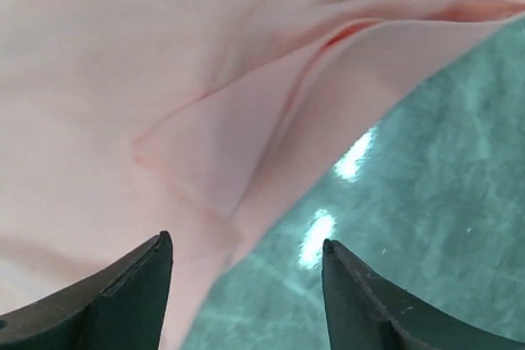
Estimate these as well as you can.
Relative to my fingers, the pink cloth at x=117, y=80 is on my left.
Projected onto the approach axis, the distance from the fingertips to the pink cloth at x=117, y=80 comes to 3 in.
